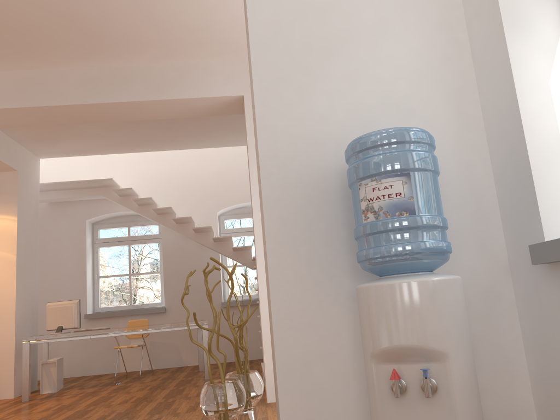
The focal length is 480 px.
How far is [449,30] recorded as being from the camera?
248 centimetres

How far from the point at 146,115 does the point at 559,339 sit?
447 cm

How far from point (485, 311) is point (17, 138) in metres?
6.45

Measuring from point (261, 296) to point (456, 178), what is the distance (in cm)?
265

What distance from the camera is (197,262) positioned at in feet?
27.9

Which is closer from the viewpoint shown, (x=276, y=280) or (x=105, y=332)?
(x=276, y=280)

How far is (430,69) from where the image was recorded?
243 centimetres

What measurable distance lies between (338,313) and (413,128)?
0.86 m

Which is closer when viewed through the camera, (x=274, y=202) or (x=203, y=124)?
(x=274, y=202)

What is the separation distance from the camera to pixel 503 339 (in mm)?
2184

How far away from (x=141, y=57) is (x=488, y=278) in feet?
12.9

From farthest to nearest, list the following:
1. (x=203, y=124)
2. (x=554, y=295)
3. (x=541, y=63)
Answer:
(x=203, y=124) → (x=541, y=63) → (x=554, y=295)

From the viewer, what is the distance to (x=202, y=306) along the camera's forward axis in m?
8.37

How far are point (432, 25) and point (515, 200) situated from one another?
100 centimetres

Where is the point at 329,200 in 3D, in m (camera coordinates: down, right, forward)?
(-0.04, 0.23, 2.27)

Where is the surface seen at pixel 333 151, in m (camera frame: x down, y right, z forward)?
(-0.28, 0.26, 2.32)

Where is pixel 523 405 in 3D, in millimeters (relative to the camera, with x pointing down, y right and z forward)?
(859, 1069, 2132)

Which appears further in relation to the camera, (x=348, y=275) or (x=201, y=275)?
(x=201, y=275)

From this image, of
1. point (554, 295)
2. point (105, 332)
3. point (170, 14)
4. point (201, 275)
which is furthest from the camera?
point (201, 275)

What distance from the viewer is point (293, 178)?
228 centimetres

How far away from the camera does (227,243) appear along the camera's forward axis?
7943mm

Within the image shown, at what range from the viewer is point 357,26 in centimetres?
246

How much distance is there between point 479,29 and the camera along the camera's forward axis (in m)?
2.36
